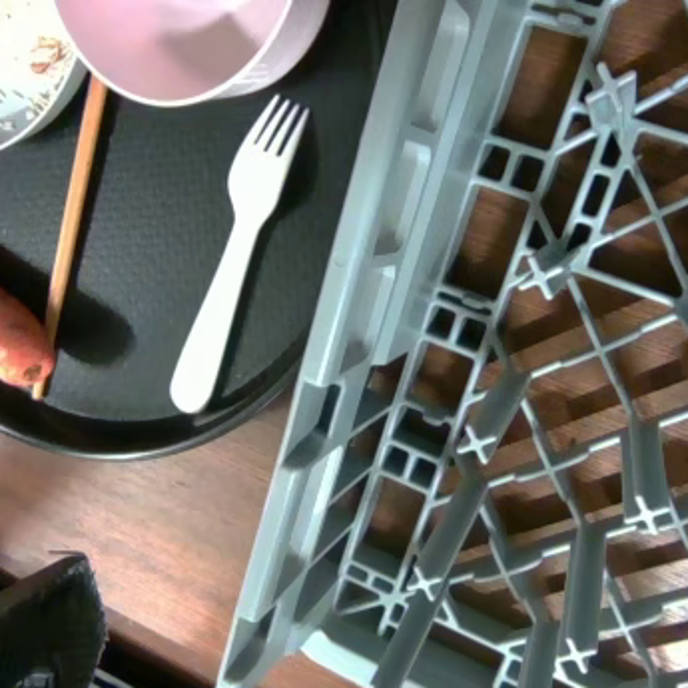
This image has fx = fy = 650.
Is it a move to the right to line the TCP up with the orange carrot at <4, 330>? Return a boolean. False
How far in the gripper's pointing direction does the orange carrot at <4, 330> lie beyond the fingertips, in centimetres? 23.3 cm
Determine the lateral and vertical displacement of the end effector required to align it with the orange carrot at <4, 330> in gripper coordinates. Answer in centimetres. Left by 20.7 cm / down by 5.3 cm
